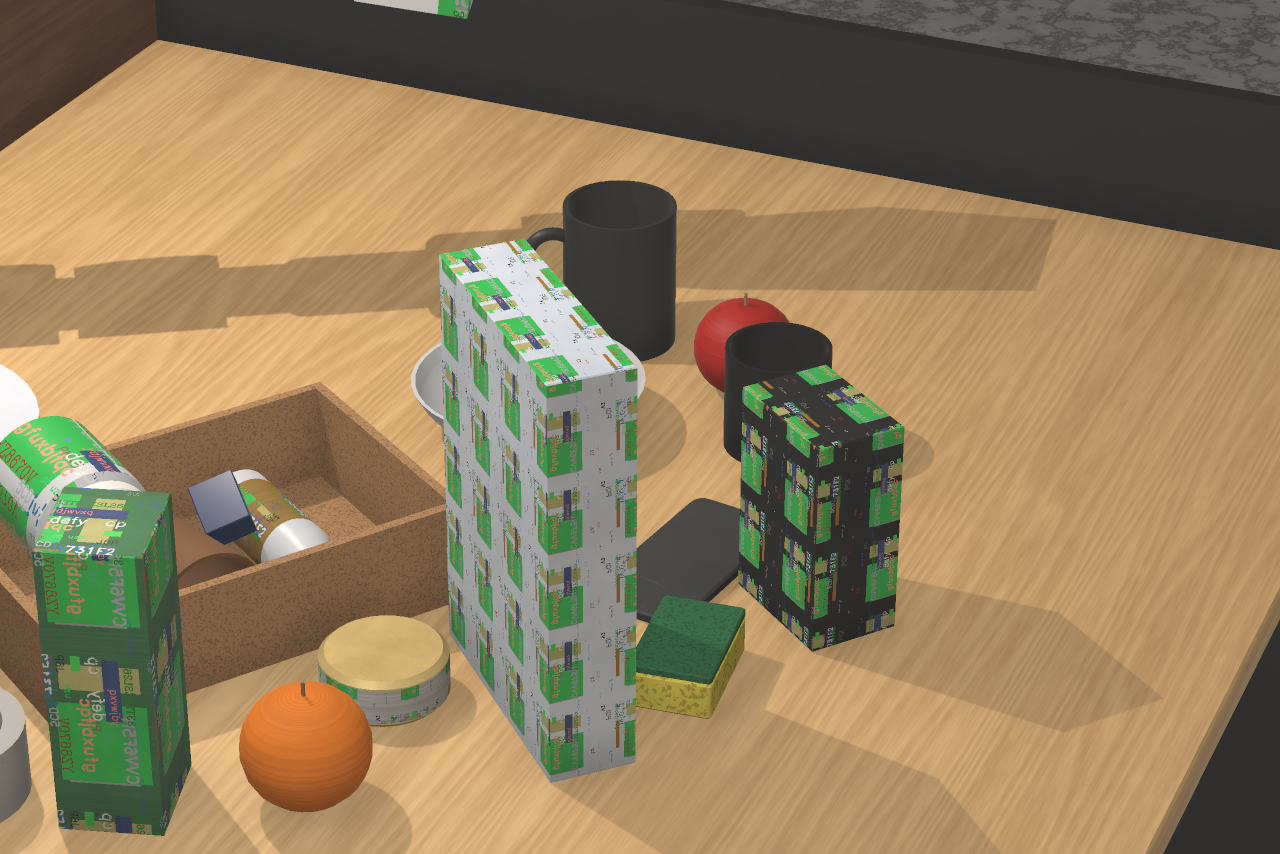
Straight-line distance, the block at (222, 508) to the can at (388, 667)? Reply in plain English. Approximately 0.19 m.
What distance separates the can at (388, 667) from the camera? Reply in plain English. It's 2.17 m away.
Along the viewing direction, how far away is the block at (222, 508)? Reply in plain English. Estimated at 2.27 m.
Estimate, in the real 3D scene, the distance from the point at (282, 559) to the box at (820, 506). Reply in plain English. About 0.35 m, straight-line.
What is the distance between the camera and the point at (113, 153)? Reply in plain English. 2.92 m or so.
How far does the point at (551, 357) lie from the point of view of this shot? Reply in plain English. Around 2.01 m.
what is distance between the point at (1014, 373) and the point at (755, 499)
Reply in plain English. Roughly 0.39 m in a straight line.
